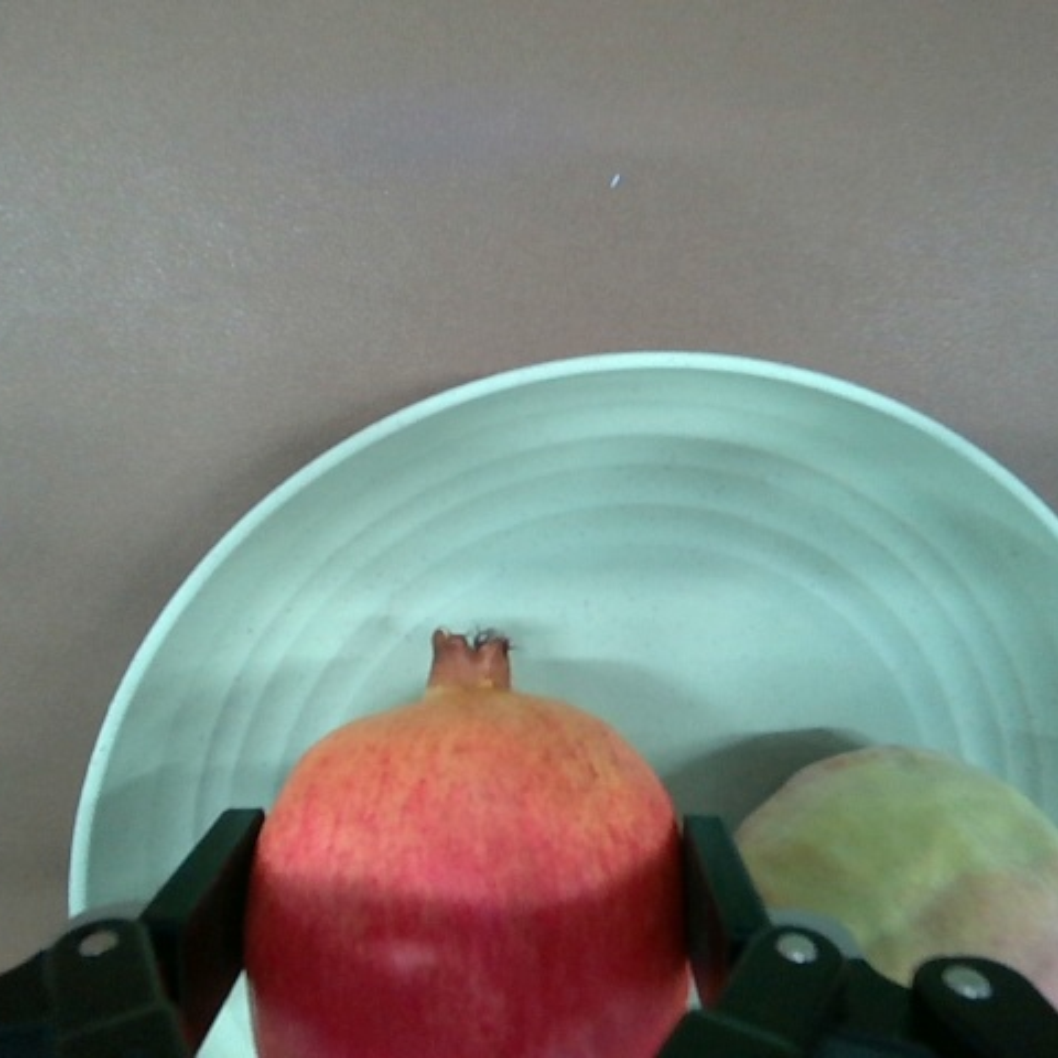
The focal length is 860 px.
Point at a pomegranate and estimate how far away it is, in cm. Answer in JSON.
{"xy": [466, 891], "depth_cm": 12.6}
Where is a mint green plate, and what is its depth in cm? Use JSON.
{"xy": [724, 552], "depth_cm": 18.4}
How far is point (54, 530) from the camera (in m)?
0.179
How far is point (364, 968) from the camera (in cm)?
12.2
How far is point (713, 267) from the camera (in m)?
0.180
